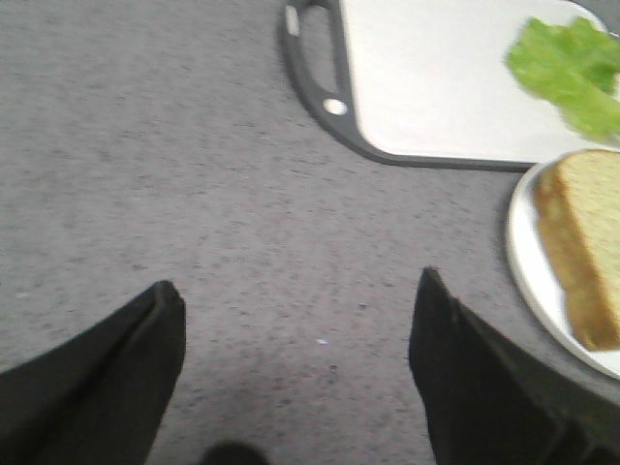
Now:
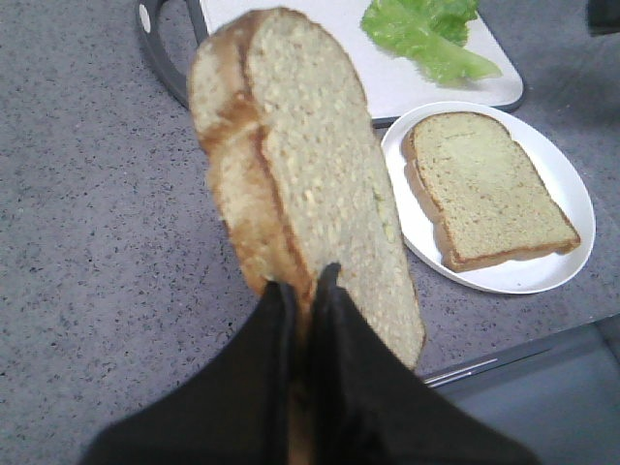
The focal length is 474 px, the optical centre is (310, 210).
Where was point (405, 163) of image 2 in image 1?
[539, 217]
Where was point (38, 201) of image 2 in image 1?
[157, 190]
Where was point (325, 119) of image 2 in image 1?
out of view
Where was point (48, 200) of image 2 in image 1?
[167, 191]
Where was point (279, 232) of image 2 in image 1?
moved
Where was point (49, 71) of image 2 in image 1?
[184, 58]
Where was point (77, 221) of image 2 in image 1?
[192, 219]
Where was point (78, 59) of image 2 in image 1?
[214, 51]
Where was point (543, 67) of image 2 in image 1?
out of view
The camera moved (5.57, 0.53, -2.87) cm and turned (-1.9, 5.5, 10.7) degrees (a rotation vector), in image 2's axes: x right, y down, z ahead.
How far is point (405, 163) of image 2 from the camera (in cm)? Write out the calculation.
In image 1: (539, 217)
Lens distortion: small
Without the rotation = (539, 217) rotated by (1.9, -5.5, -10.7) degrees = (482, 165)
Disparity in x = 482 − 405 = 77 px
Pixels from centre = 482 − 310 = 172 px
Depth = (focal length × move right − pixels from centre × move ahead) ÷ disparity = (474 × 5.57 − 172 × (-2.87)) ÷ 77 = (2640.18 − (-493.64)) ÷ 77 = 3133.82 ÷ 77 = 40.7 cm
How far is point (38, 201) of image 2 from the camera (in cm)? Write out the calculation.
In image 1: (157, 190)
Lens distortion: small
Without the rotation = (157, 190) rotated by (1.9, -5.5, -10.7) degrees = (102, 207)
Disparity in x = 102 − 38 = 64 px
Pixels from centre = 102 − 310 = -208 px
Depth = (focal length × move right − pixels from centre × move ahead) ÷ disparity = (474 × 5.57 − (-208) × (-2.87)) ÷ 64 = (2640.18 − 596.96) ÷ 64 = 2043.22 ÷ 64 = 31.9 cm
